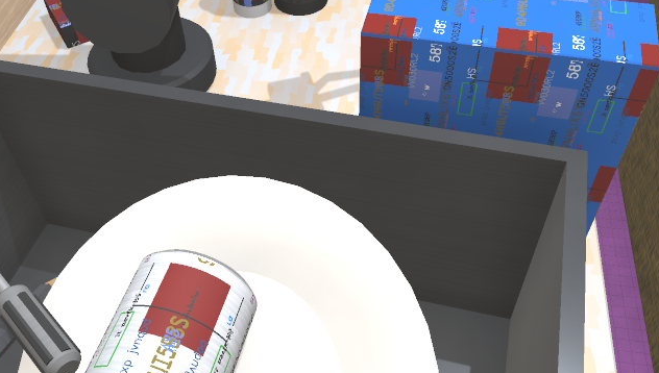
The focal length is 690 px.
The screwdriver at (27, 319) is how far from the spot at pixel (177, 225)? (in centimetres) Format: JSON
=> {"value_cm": 9.6}
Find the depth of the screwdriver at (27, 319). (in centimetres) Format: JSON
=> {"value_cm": 35.4}
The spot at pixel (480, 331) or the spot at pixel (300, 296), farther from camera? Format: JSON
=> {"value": "spot at pixel (480, 331)"}
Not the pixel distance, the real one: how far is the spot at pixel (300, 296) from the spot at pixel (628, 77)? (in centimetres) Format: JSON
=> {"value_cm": 21.0}
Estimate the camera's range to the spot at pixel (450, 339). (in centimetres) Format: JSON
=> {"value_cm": 49.5}
